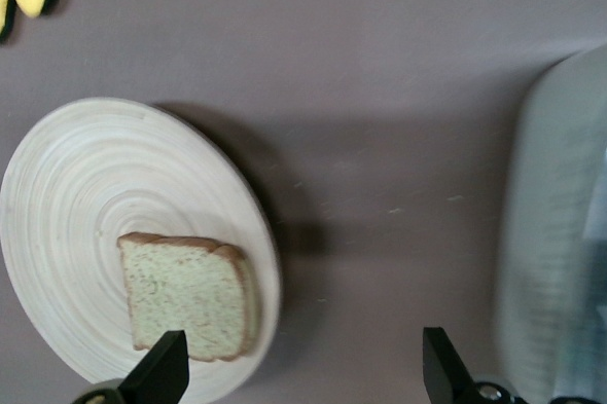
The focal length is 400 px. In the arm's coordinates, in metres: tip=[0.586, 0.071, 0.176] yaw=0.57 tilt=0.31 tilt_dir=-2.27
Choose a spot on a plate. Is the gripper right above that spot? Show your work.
Plate: pixel (104, 169)
Spot straight below the gripper: (379, 218)
Error right in the picture ≈ -0.257 m
Error up in the picture ≈ 0.038 m
Picture right, in the arm's axes = (cos(yaw), sin(yaw)) = (cos(0.57), sin(0.57)) = (0.842, 0.540)
Picture up, in the arm's axes = (-sin(yaw), cos(yaw)) = (-0.540, 0.842)
Move = error right × picture right + error up × picture up = -0.257 × (0.842, 0.540) + 0.038 × (-0.540, 0.842) = (-0.237, -0.107) m
Goal = tip + move = (0.586, 0.071) + (-0.237, -0.107) = (0.349, -0.036) m
Distance to move = √((-0.237)² + (-0.107)²) = 0.260 m
Lined up (within 0.02 m)? 0.260 ≥ 0.02, so no
